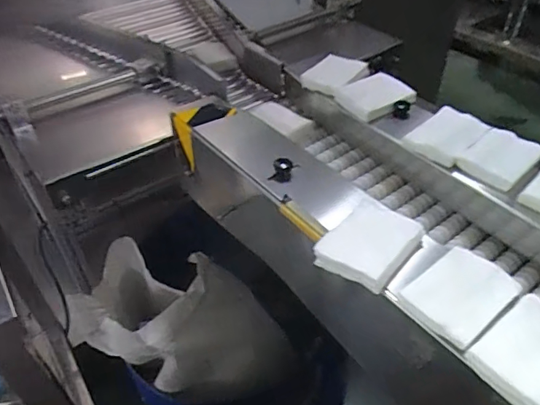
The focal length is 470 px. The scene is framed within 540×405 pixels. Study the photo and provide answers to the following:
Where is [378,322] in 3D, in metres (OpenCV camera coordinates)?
(0.249, 0.276, 1.074)

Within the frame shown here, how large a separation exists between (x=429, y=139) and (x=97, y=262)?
76.4 centimetres

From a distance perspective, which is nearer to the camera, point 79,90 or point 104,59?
point 79,90

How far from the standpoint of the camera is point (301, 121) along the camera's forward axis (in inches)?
29.15

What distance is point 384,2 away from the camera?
1175 mm

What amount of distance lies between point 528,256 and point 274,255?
0.528 metres

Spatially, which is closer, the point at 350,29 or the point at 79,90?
the point at 79,90

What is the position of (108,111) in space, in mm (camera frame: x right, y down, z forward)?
(-274, -154, 791)

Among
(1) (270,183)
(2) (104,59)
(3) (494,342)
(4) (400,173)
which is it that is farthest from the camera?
(2) (104,59)

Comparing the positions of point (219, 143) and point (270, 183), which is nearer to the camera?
point (270, 183)

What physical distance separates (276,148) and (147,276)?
46.1 centimetres

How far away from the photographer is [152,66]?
33.70 inches

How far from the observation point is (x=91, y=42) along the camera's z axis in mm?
983

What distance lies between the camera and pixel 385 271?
451mm

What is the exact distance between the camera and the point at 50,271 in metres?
1.033

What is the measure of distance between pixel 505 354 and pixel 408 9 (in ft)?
3.532

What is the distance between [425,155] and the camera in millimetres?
631

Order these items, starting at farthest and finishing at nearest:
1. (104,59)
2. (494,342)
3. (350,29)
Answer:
(350,29), (104,59), (494,342)

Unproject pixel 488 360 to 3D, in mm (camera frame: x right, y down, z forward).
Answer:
(181, 131, 387)

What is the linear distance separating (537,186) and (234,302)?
52.7 cm

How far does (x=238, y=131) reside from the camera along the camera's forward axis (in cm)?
71.0

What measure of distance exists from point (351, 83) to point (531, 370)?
49.2 cm

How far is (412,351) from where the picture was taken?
1.055 m
